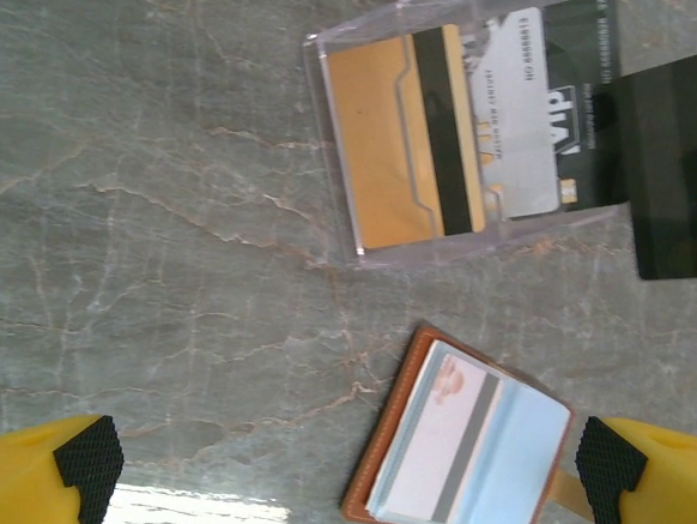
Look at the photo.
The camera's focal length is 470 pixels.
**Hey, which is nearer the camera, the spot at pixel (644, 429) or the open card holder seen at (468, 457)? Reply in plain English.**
Checking the spot at pixel (644, 429) against the open card holder seen at (468, 457), the one with less depth is the spot at pixel (644, 429).

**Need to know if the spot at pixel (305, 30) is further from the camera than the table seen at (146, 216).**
yes

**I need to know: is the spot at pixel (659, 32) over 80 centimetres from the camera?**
no

